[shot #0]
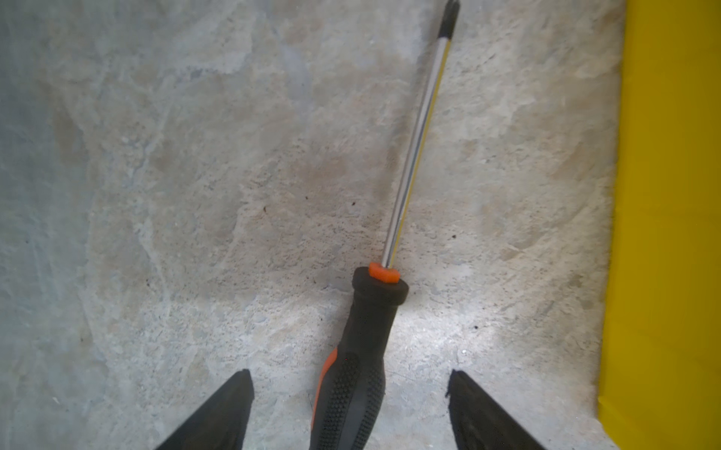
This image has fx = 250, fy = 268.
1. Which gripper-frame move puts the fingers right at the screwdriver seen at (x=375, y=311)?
0.010 meters to the right, 0.011 meters up and 0.020 meters forward
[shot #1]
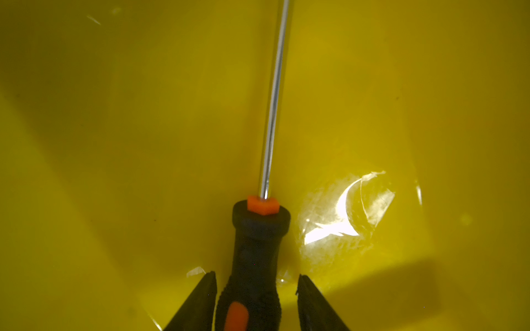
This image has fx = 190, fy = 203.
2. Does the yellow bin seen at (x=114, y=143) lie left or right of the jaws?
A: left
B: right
A
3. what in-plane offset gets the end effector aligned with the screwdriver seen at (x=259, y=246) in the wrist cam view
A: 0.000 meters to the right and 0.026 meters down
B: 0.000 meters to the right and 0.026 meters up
B
